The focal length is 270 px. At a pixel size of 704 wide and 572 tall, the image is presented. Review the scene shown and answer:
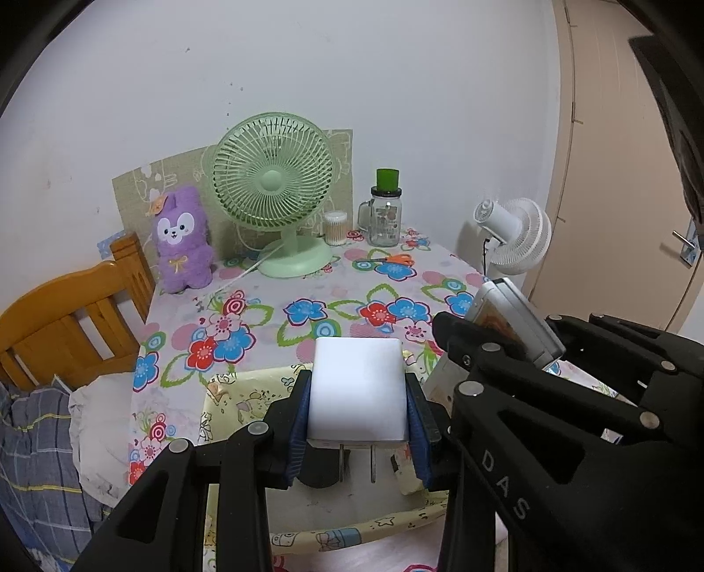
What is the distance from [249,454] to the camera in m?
0.063

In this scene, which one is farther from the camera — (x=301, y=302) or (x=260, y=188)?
(x=301, y=302)

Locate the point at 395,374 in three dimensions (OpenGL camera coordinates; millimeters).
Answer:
(17, -27, -107)

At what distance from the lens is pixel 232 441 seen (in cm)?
6.7

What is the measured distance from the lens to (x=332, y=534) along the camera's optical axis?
12.4 centimetres

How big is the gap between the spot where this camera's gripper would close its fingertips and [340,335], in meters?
0.279

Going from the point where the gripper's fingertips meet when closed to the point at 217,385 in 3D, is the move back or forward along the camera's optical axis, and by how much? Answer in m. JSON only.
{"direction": "forward", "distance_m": 0.090}

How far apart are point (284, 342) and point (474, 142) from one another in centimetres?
86.2

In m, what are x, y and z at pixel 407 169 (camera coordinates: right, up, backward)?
(0.152, 0.398, -0.699)

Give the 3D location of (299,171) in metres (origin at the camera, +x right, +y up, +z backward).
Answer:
(-0.088, 0.217, -0.387)

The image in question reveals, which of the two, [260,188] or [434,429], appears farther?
[260,188]

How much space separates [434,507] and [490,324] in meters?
0.132

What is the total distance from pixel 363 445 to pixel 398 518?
97 mm

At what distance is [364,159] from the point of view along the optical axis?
2.075 ft

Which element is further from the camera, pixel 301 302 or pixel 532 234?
pixel 532 234

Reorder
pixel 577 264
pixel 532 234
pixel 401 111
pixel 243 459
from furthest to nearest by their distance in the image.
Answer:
pixel 577 264 > pixel 532 234 > pixel 401 111 > pixel 243 459

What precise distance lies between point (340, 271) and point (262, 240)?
0.780 feet

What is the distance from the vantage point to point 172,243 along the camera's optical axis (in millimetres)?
450

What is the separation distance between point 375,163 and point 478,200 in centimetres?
46.5

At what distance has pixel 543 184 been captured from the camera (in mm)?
983

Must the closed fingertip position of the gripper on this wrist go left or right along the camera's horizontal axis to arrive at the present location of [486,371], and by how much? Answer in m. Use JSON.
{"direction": "right", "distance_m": 0.042}

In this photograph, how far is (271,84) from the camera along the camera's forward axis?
0.423m

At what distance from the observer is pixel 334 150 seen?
587 mm

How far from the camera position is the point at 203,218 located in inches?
19.10

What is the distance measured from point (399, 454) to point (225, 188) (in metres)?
0.451

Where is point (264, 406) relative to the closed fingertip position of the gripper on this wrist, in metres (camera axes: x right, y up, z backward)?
(-0.091, -0.066, -0.120)

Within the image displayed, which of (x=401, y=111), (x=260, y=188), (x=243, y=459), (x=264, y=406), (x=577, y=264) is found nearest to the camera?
(x=243, y=459)
